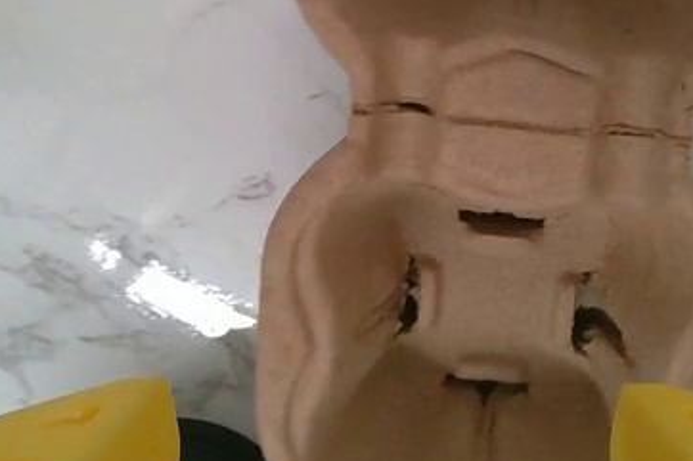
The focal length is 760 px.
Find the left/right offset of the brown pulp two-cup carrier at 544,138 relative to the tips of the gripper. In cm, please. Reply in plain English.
The side-to-side move that centers the gripper on the brown pulp two-cup carrier at 544,138 is 3.0 centimetres right.
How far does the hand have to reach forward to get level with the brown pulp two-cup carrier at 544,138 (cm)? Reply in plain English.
The approach depth from the fingertips to the brown pulp two-cup carrier at 544,138 is about 6.9 centimetres.
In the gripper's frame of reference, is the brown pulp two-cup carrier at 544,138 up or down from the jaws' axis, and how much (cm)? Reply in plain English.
For the arm to point straight at the brown pulp two-cup carrier at 544,138, its up/down shift in the gripper's own frame is 0.5 centimetres up.
